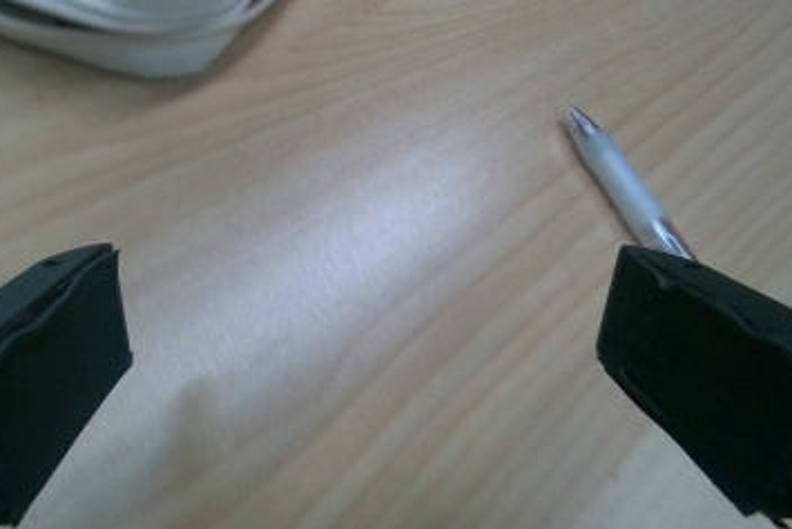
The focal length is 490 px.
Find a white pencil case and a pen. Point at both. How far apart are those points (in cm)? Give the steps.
White pencil case: pixel (143, 39), depth ≈ 16.2 cm
Pen: pixel (639, 206), depth ≈ 16.7 cm
Offset across the image ≈ 17.9 cm
Depth offset = 16.7 − 16.2 = 0.5 cm
Distance = √(offset across the image² + depth offset²) = √(17.9² + 0.5²) = 17.9 cm
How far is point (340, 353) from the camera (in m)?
0.142
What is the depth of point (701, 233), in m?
0.176
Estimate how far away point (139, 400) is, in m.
0.130
